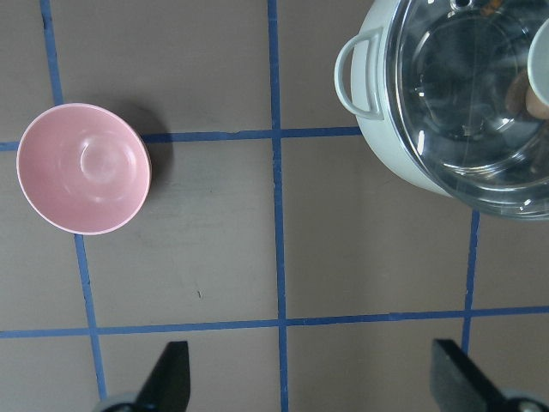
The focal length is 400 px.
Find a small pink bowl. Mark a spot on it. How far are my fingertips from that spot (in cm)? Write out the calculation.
Where the fingertips would meet: at (307, 350), depth ≈ 16.0 cm
Small pink bowl: at (83, 167), depth ≈ 44.8 cm
Ahead = object depth − fingertip depth = 44.8 − 16.0 = 28.8 cm
Right of the fingertips ≈ -23.2 cm
Down from the fingertips ≈ -10.1 cm
Total distance = √(ahead² + right² + down²) = √(28.8² + (-23.2)² + (-10.1)²) = 38.3 cm
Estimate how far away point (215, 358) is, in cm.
51.5
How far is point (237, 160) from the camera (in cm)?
46.0
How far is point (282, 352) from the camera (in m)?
0.516
